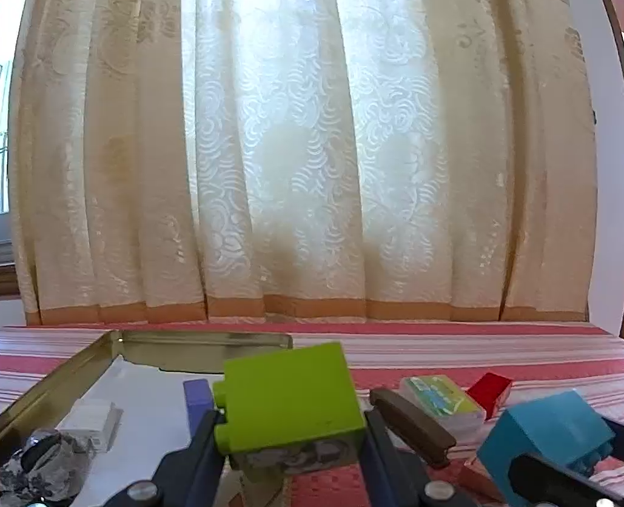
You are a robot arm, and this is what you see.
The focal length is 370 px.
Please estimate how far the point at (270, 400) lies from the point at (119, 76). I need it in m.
0.568 metres
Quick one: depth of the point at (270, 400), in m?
0.099 metres
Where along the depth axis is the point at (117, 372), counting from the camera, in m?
0.331 metres
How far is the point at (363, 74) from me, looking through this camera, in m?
0.539 metres
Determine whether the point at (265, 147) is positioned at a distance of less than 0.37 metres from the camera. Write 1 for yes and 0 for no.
0
